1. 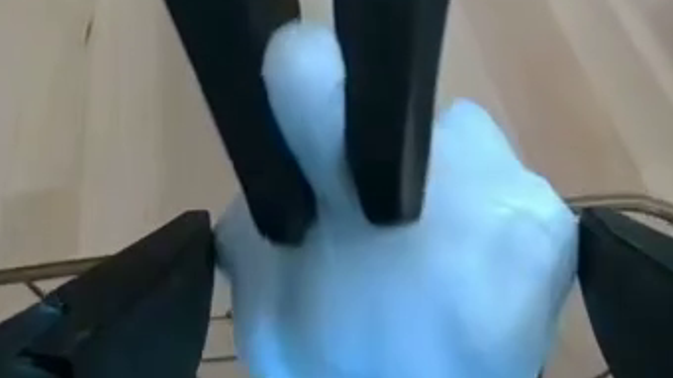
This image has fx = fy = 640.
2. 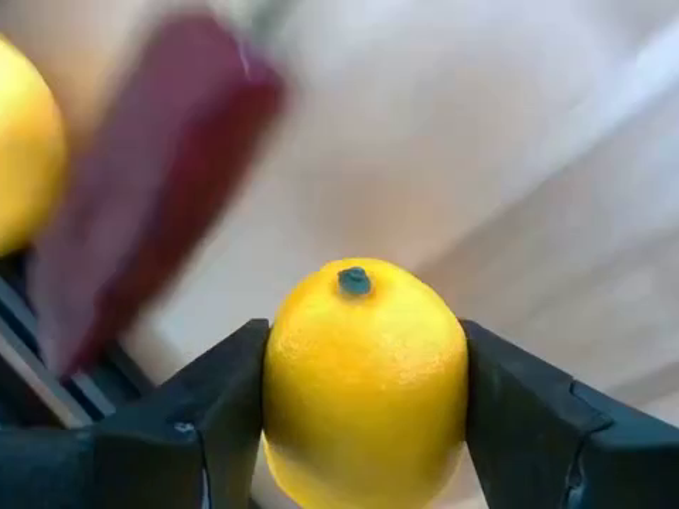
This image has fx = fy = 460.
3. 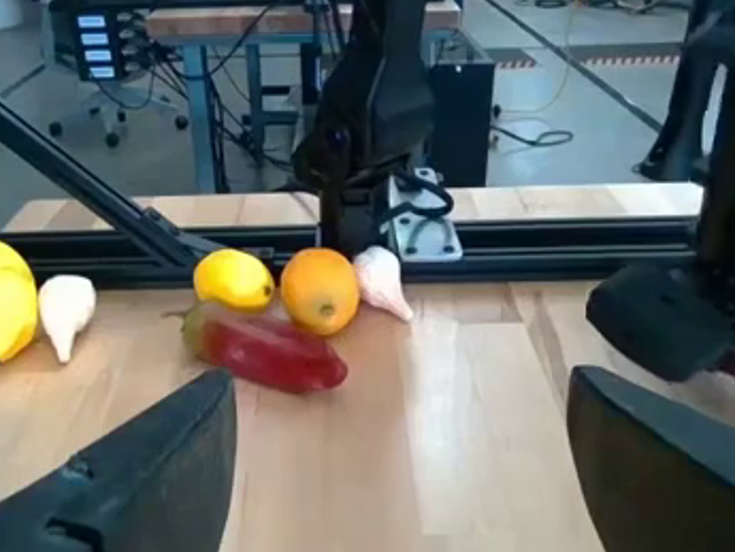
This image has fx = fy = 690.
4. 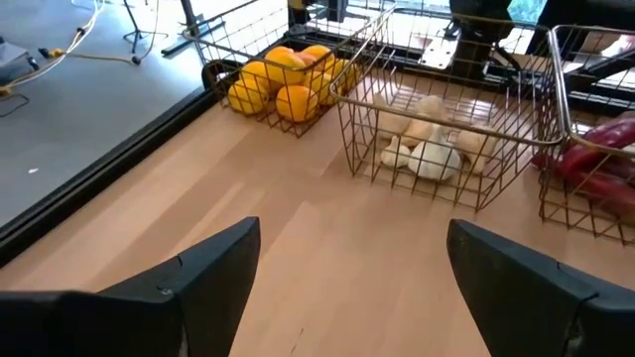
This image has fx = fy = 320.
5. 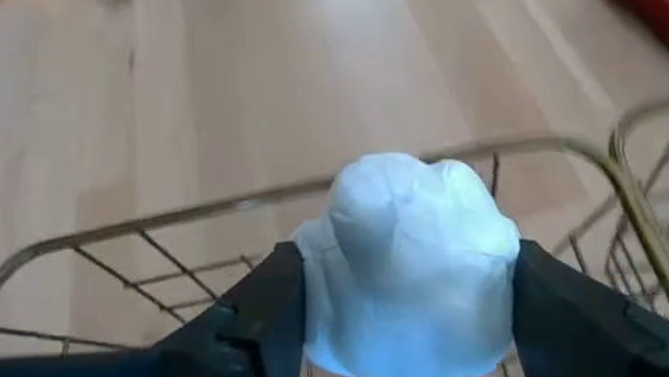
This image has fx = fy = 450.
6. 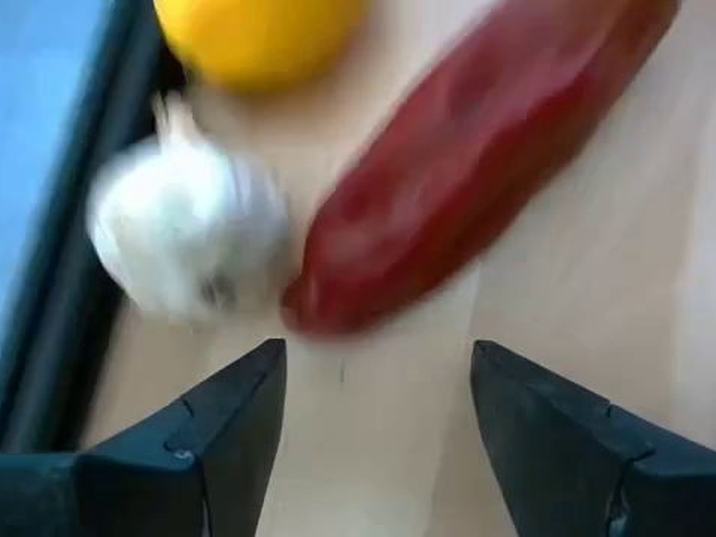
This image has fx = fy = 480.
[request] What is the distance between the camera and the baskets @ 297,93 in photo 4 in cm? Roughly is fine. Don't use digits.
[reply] Forty-seven centimetres.
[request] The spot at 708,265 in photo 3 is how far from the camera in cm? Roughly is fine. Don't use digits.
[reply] Thirty-nine centimetres.
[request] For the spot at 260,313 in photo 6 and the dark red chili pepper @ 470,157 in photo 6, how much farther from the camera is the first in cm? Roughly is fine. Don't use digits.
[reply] Three centimetres.
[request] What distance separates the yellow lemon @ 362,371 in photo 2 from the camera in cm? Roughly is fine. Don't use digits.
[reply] Eight centimetres.
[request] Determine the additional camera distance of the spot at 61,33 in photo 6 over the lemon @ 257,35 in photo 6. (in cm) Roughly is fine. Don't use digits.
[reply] Four centimetres.
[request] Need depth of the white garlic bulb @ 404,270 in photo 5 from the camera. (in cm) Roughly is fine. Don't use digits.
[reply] Nine centimetres.
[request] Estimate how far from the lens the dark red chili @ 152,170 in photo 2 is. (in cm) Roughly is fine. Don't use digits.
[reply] Eleven centimetres.
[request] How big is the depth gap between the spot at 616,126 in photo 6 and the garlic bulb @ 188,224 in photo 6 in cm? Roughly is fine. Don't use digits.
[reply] Three centimetres.
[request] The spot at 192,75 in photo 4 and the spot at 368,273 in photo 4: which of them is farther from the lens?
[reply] The spot at 192,75 in photo 4.
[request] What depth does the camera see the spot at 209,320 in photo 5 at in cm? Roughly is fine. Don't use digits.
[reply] Seven centimetres.
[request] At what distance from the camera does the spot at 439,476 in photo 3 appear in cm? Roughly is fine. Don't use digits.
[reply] Thirty-eight centimetres.
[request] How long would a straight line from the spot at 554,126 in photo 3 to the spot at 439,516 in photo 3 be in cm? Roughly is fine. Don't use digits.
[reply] Three hundred thirty-seven centimetres.
